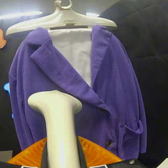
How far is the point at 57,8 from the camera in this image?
1.064ft

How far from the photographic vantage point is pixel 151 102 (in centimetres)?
68.9

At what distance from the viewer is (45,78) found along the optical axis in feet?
0.85

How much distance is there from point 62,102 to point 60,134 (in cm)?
5.3

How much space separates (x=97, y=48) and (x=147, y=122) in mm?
721

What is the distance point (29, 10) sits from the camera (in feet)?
6.08

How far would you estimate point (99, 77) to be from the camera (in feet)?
0.98

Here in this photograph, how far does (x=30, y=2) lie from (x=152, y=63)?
2831 mm

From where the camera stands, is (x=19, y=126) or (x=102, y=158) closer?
(x=102, y=158)

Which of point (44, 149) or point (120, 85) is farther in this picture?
point (120, 85)

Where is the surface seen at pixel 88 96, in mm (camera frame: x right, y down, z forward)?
(11, 32, 261)

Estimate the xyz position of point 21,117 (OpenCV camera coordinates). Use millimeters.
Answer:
(-145, 91, 239)

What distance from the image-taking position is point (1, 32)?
71.6 centimetres

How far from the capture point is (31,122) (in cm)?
23.7

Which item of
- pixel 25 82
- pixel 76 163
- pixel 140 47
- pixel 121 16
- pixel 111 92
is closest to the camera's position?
pixel 76 163

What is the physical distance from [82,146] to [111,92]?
0.729 ft

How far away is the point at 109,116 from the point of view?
0.29 m
